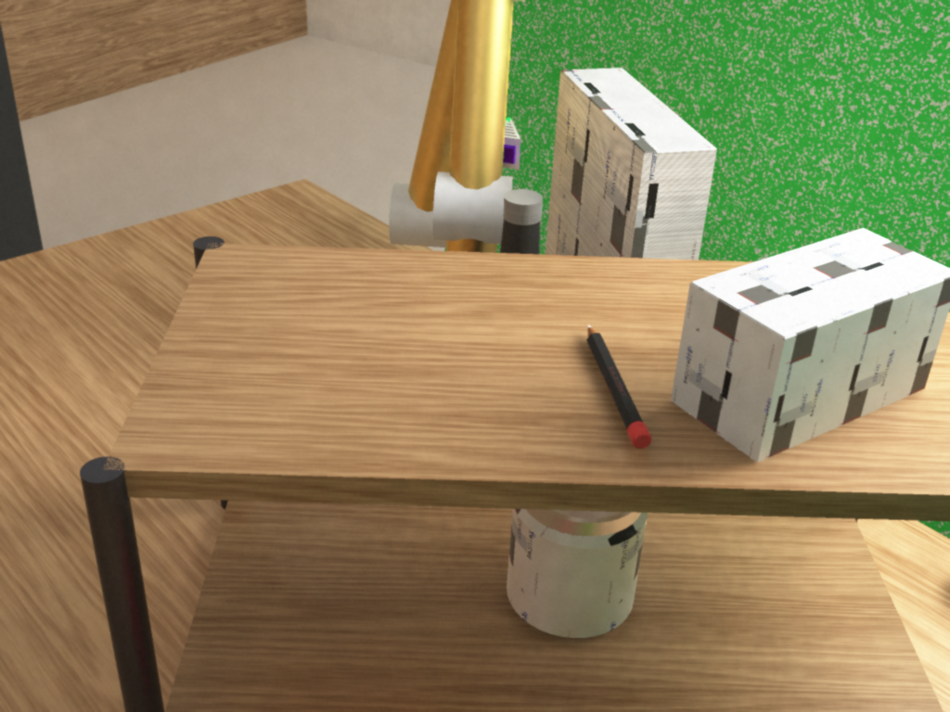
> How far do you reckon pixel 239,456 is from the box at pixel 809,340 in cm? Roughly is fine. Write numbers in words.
twenty-nine centimetres
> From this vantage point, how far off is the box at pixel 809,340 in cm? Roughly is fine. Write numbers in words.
fifty-three centimetres
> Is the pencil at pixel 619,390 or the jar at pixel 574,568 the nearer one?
the pencil
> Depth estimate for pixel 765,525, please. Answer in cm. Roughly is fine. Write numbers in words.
eighty-five centimetres
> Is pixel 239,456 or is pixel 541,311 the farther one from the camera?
pixel 541,311
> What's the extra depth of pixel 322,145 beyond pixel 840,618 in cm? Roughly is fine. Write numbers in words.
three hundred four centimetres
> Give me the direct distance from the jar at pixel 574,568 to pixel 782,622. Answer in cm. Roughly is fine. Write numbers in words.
seventeen centimetres
